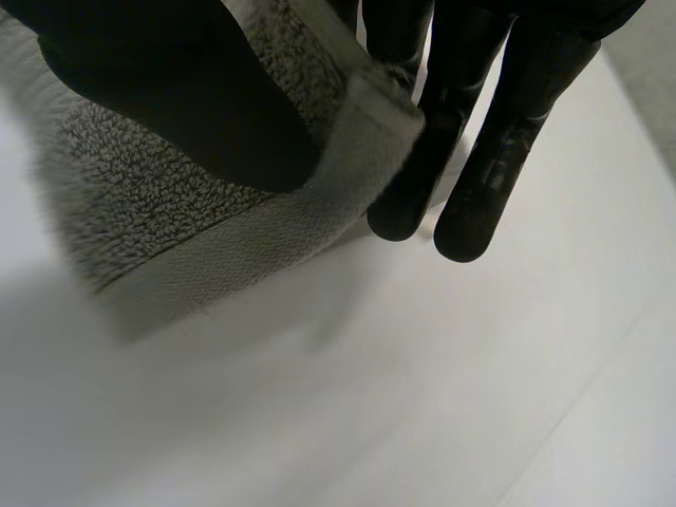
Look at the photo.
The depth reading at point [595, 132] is 49.6 cm.
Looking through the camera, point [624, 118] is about 53.4 cm away.
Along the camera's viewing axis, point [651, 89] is 53.6 cm out.
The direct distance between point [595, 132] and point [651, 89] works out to 12.7 cm.
